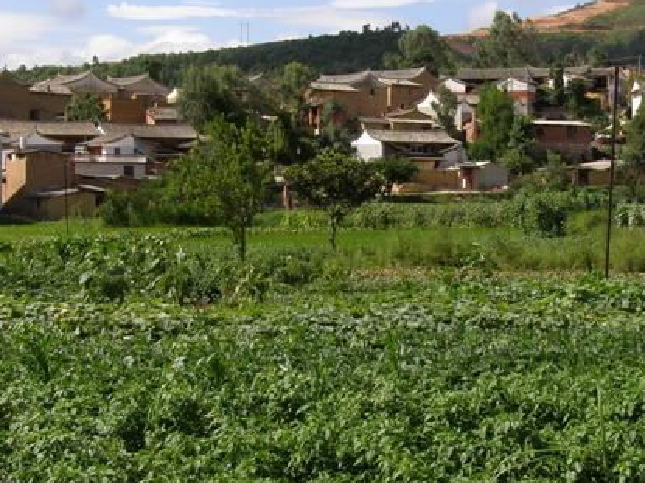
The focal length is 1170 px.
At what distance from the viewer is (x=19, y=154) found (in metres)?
53.5

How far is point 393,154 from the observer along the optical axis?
217ft

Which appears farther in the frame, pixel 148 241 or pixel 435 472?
pixel 148 241

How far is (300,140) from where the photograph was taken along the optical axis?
202ft

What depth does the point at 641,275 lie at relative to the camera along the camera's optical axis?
24.5 m

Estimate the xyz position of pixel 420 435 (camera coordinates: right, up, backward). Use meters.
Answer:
(0.70, -1.40, -8.44)

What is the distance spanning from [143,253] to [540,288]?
24.2 feet

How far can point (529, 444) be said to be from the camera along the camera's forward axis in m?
8.19

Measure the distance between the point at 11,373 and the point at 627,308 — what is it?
11166 millimetres

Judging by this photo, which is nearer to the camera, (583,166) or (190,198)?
(190,198)

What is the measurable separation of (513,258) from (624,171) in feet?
119

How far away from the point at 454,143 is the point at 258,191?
44.2 m

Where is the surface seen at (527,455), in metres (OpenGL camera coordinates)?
(1.37, -1.44, -7.84)

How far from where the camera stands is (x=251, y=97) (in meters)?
68.5

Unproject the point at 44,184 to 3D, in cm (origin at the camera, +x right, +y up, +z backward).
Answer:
(-1255, 260, -5334)

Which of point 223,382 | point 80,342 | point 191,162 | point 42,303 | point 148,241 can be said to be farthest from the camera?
point 191,162

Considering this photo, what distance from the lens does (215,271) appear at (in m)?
22.3

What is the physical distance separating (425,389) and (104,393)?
9.02ft

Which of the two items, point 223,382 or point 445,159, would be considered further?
point 445,159

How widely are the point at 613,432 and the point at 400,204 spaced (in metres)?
41.8

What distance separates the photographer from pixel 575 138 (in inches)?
2905

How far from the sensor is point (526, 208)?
39285mm

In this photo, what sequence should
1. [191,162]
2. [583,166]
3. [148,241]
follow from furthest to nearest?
[583,166] → [191,162] → [148,241]
